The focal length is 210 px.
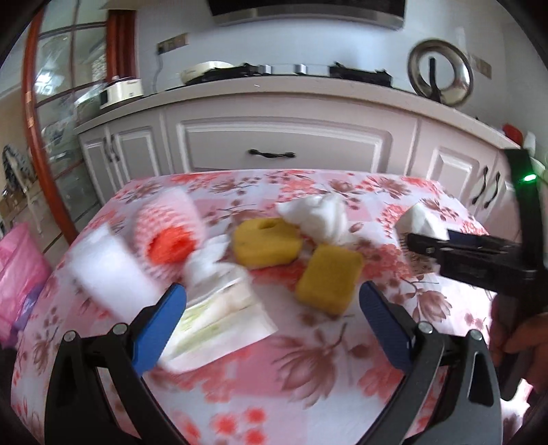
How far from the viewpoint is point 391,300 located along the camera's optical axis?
0.603 ft

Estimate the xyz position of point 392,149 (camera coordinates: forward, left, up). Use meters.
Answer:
(0.441, -0.294, 0.188)

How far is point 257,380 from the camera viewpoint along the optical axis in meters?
0.132

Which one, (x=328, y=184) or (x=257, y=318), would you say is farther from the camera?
(x=328, y=184)

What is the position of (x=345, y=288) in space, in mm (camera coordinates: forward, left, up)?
(167, -61, -54)

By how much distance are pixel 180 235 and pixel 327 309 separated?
0.502ft

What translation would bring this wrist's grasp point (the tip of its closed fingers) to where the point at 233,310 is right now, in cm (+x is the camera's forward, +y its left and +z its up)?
(3.4, 3.3, -3.7)

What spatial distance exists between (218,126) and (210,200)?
31.5 centimetres

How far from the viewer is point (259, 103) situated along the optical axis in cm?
46.9

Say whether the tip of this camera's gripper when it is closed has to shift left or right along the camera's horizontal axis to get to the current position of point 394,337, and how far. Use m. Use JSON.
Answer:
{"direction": "right", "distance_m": 0.051}

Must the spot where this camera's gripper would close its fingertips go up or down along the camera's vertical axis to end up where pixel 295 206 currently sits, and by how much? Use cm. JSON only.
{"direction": "up", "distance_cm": 5.5}

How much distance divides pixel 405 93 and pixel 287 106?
0.935 feet

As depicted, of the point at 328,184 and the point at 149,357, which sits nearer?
the point at 149,357

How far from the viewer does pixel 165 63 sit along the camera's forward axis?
2.971ft

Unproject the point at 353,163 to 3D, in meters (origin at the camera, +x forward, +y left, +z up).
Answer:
(0.498, -0.205, 0.159)

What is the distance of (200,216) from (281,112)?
0.340 metres

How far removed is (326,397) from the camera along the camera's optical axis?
0.118 metres

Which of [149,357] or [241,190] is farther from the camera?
[241,190]

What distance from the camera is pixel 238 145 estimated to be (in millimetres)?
560

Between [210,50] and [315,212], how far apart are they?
1.219 meters

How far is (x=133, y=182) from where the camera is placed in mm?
424

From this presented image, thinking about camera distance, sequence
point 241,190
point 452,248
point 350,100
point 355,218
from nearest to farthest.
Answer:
1. point 452,248
2. point 355,218
3. point 241,190
4. point 350,100

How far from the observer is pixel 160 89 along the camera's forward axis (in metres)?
1.022

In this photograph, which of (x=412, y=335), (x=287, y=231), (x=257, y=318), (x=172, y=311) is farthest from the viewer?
(x=287, y=231)

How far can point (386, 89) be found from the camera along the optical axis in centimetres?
33.9

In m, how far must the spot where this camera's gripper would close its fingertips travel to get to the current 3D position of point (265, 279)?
0.086

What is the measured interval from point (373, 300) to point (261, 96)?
1.691ft
